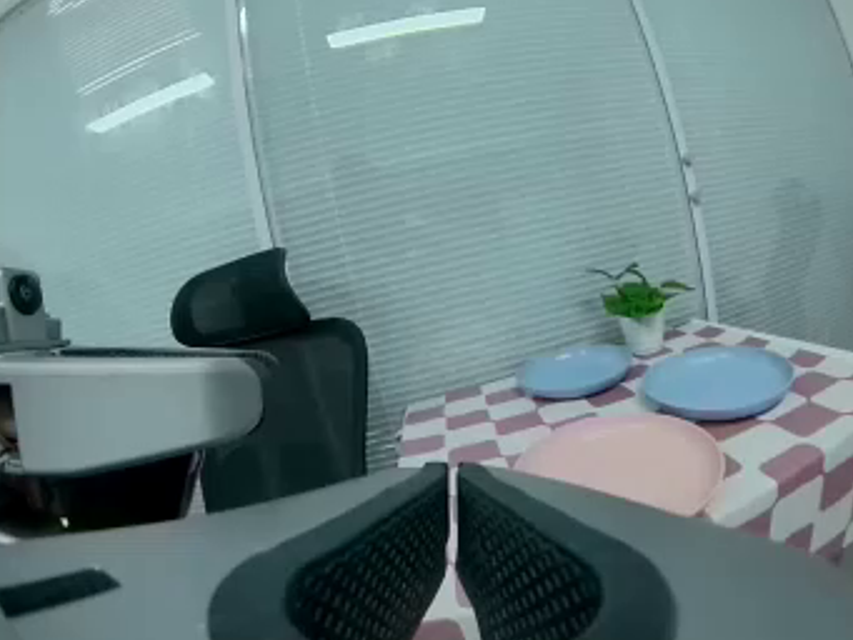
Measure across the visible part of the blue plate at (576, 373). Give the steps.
Actual size ~ 24.7 cm
Opposite edges: (519, 384), (632, 361)
Size in the image = sqrt((632 - 519)**2 + (384 - 361)**2) = 115 px
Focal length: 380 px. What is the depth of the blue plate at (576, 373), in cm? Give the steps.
Depth = focal length * actual size / size in the image = 380 * 24.7 / 115 = 81.6 cm
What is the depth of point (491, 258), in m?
0.923
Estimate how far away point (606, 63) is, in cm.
91.6
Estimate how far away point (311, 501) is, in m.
0.080
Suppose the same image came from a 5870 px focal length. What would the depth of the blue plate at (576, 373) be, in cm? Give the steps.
Depth = focal length * actual size / size in the image = 5870 * 24.7 / 115 = 1260.8 cm
